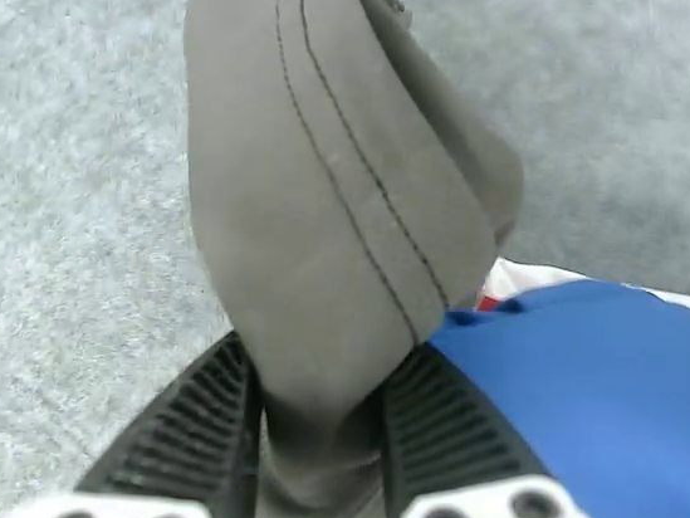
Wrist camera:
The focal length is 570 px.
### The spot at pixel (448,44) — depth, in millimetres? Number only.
261

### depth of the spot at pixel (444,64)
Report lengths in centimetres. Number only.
26.1

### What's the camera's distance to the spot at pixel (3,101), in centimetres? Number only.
27.9

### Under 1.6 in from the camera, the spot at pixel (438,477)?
No.

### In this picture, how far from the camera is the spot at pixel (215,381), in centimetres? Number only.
10.5

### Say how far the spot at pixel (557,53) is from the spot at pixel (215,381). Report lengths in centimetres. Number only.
22.6

